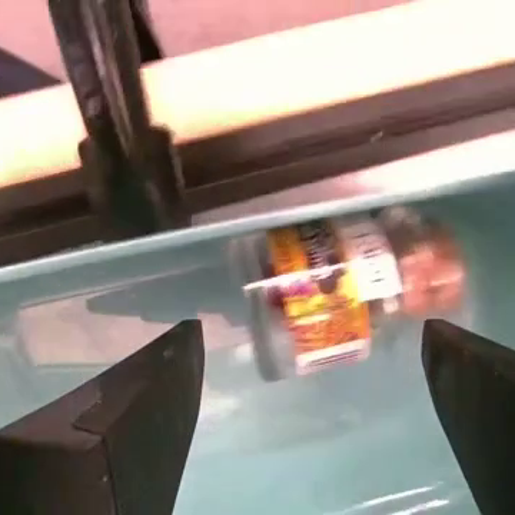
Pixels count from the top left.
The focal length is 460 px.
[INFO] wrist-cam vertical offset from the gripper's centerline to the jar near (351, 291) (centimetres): up: 0.8
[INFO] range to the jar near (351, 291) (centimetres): 11.5
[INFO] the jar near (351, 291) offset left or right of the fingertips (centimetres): right: 0.9
